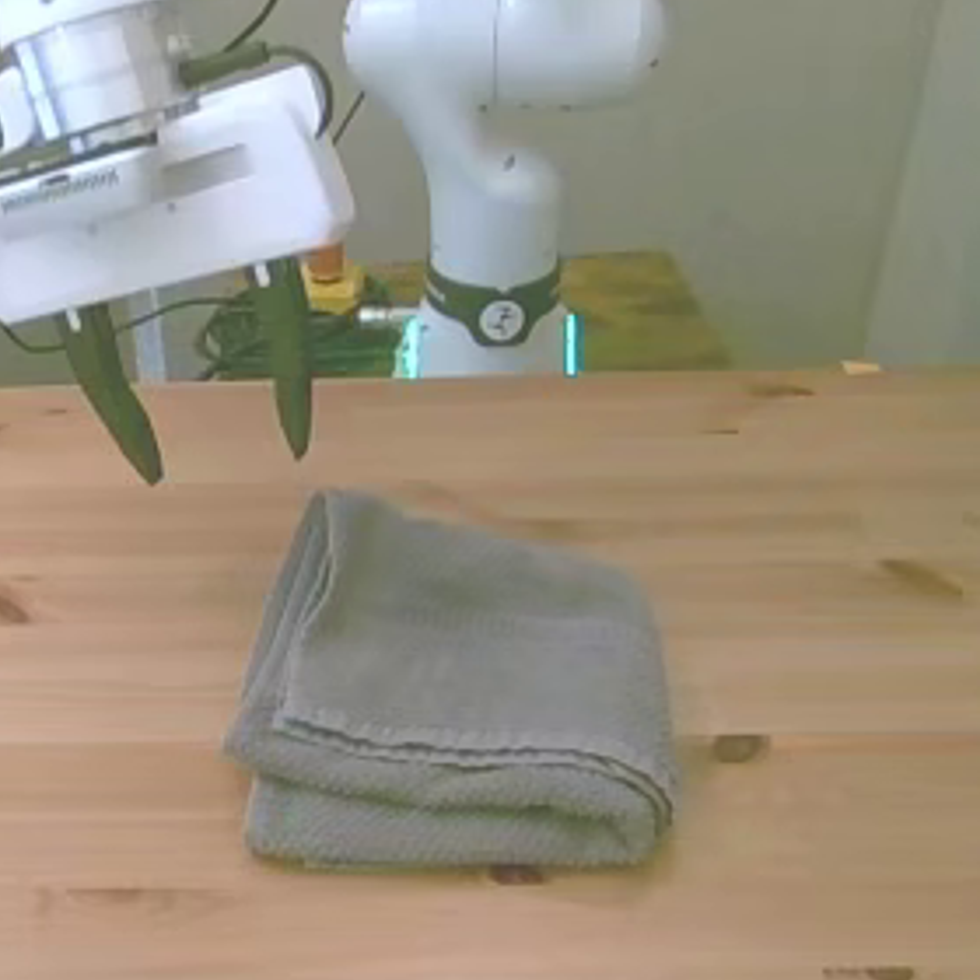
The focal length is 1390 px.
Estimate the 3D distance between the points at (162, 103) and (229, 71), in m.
0.034
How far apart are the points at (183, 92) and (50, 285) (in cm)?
12.0
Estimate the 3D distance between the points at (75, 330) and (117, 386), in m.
0.035
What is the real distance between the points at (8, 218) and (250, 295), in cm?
13.2
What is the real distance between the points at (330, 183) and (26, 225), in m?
0.160
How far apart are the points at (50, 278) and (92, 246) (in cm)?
3.1
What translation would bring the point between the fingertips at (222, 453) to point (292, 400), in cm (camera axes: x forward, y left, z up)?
-3.4, -3.6, 2.5
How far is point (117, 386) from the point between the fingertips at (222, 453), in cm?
6.4
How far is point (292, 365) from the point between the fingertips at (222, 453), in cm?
6.5
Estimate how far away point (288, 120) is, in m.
0.622
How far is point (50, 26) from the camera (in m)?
0.618
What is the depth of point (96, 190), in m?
0.671
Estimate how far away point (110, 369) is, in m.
0.709
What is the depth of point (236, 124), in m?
0.629
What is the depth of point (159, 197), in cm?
65.7
